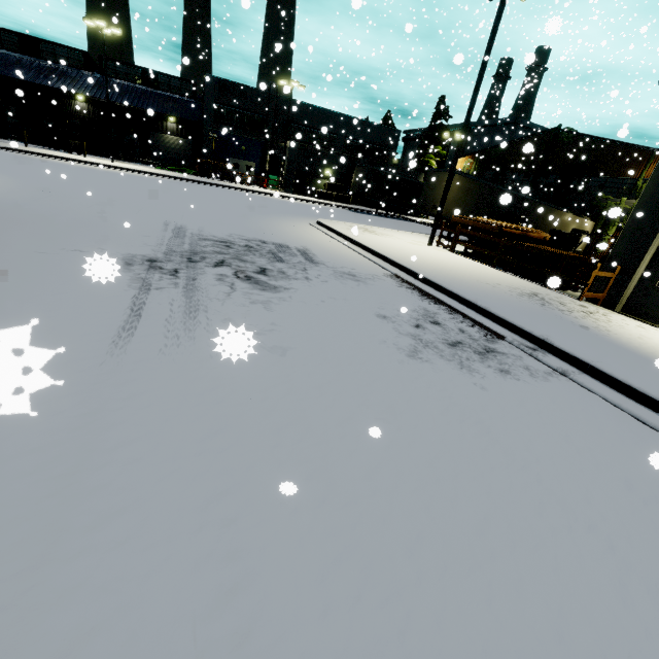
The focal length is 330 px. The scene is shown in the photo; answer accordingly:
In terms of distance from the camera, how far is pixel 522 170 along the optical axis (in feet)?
106

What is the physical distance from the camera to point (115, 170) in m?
25.8

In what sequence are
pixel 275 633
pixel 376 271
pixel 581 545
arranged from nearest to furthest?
pixel 275 633 < pixel 581 545 < pixel 376 271

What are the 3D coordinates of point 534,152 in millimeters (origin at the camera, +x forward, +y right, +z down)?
(31328, 19531, -16790)

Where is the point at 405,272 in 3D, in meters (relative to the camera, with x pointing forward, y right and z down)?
(10.13, 2.33, -1.76)

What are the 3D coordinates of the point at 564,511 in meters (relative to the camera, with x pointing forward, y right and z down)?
(2.80, 2.00, 1.55)

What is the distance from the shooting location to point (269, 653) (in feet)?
5.36

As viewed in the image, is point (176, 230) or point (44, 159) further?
point (44, 159)

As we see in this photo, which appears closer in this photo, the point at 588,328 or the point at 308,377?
the point at 308,377

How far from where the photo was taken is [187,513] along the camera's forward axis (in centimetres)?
220

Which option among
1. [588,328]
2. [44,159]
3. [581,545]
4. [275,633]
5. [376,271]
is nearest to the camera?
[275,633]

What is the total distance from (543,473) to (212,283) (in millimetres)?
5821

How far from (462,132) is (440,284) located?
9.44m

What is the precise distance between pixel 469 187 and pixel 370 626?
23544 mm

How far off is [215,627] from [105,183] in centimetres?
2114

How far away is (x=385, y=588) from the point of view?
200 centimetres

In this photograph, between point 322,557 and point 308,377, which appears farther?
point 308,377

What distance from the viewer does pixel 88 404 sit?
9.55 feet

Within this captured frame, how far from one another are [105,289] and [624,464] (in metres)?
7.20

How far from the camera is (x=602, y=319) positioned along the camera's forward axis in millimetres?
8445

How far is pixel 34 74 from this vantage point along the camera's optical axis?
110 ft

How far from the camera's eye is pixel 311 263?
941 centimetres

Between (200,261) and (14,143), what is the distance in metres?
6.02
